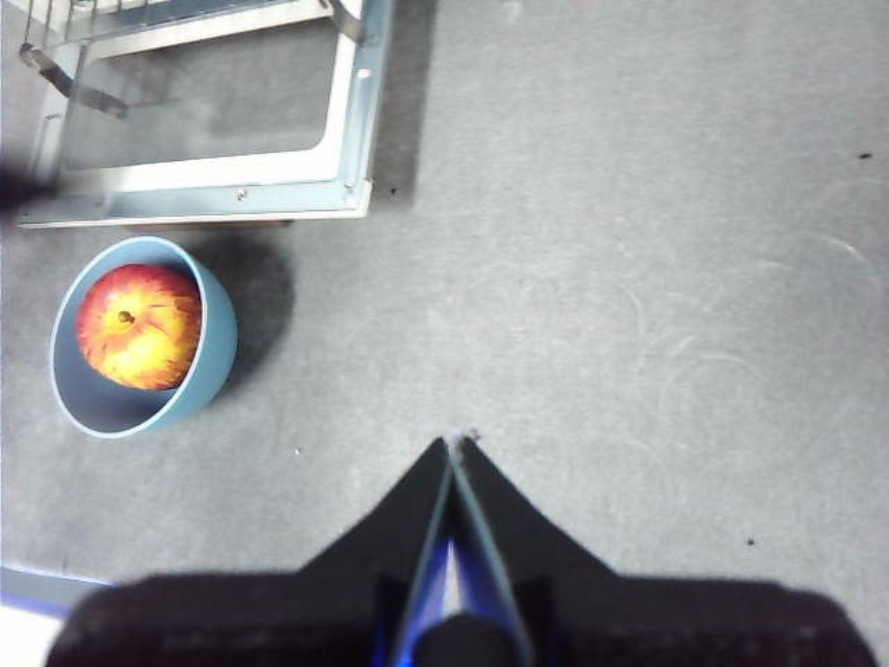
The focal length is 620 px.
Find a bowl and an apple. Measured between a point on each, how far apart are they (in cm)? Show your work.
Bowl: pixel (100, 406), depth ≈ 38.4 cm
Apple: pixel (140, 311), depth ≈ 36.3 cm
Gap in the image plane ≈ 6.7 cm
Depth gap = 38.4 - 36.3 = 2.1 cm
Straight-line distance = sqrt(gap in the image plane^2 + depth gap^2) = sqrt(6.7^2 + 2.1^2) = 7.0 cm
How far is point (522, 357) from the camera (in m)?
0.339
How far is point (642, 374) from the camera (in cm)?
31.4
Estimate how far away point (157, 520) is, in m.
0.406
